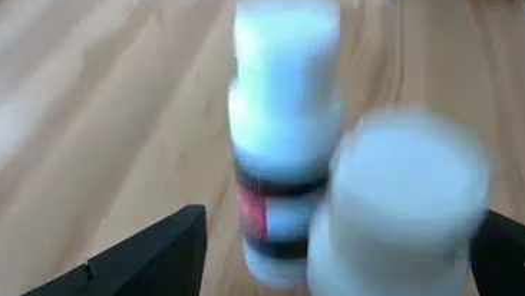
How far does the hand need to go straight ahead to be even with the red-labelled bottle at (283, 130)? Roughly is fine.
2 cm.
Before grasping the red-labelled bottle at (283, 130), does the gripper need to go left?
Yes.
